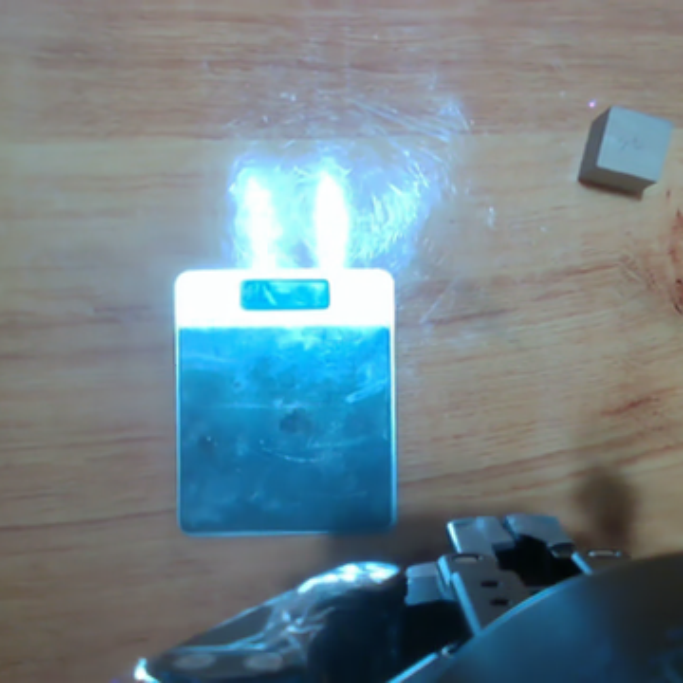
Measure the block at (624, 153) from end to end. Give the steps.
True size ≈ 3.5 cm
Endpoints: (616, 188), (635, 112)
Size in the image = sqrt((635 - 616)^2 + (188 - 112)^2) = 78 px
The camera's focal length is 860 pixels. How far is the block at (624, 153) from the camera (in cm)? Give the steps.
Depth = focal length * true size / size in the image = 860 * 3.5 / 78 = 38.6 cm
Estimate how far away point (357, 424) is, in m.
0.413
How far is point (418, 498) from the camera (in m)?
0.422
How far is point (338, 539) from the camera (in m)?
0.417
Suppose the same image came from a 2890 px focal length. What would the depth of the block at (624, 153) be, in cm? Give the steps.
Depth = focal length * true size / size in the image = 2890 * 3.5 / 78 = 129.7 cm
